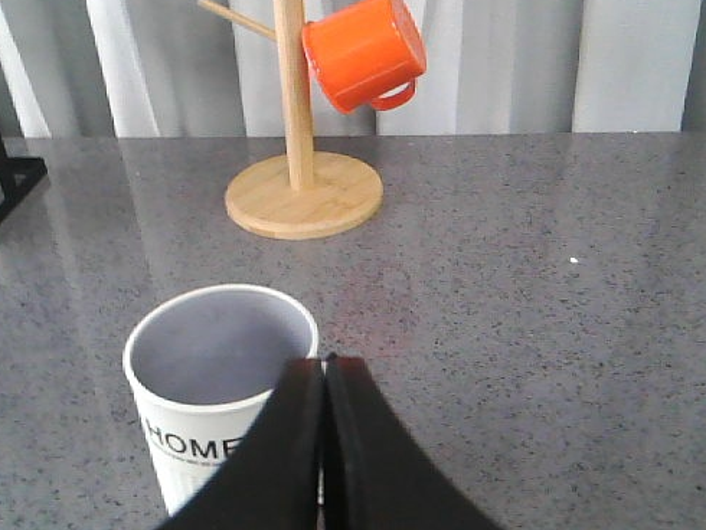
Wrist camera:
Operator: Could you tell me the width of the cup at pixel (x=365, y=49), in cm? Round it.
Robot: 8cm
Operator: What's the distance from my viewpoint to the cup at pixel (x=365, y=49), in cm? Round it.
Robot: 50cm
